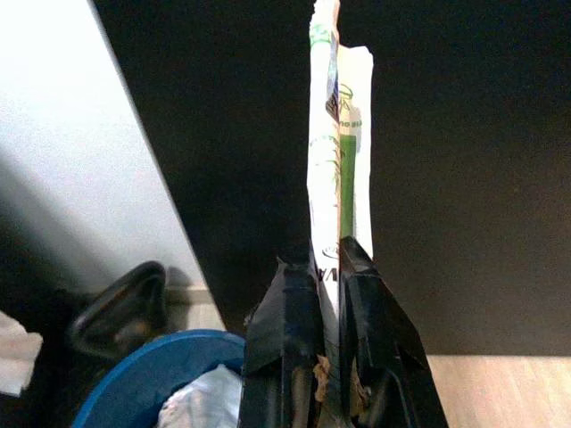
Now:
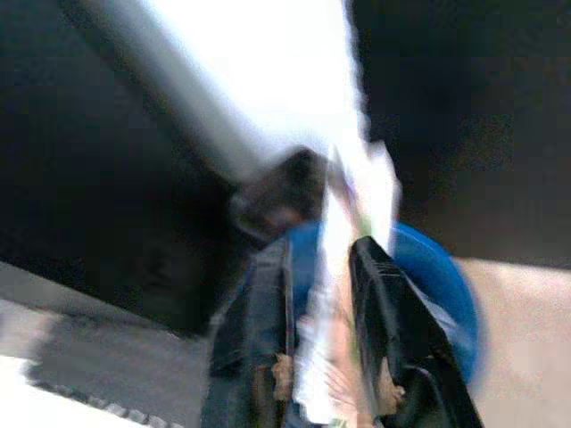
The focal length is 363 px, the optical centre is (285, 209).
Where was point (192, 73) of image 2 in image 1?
[36, 196]
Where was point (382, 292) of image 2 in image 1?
on the gripper
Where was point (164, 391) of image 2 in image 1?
out of view
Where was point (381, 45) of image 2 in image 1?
[193, 197]
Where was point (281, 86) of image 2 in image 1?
[127, 210]
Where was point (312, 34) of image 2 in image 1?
[150, 174]
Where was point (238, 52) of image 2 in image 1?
[84, 182]
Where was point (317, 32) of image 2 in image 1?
[154, 173]
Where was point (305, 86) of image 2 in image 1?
[149, 212]
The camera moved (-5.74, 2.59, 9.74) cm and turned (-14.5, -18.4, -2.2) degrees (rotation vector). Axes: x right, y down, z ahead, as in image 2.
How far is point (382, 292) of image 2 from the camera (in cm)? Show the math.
In image 1: it moves with the camera, so can't triangulate
Depth by eye ≈ 7.6 cm
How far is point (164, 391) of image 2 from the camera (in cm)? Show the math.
In image 1: out of view, so can't triangulate
Depth by eye ≈ 74.1 cm
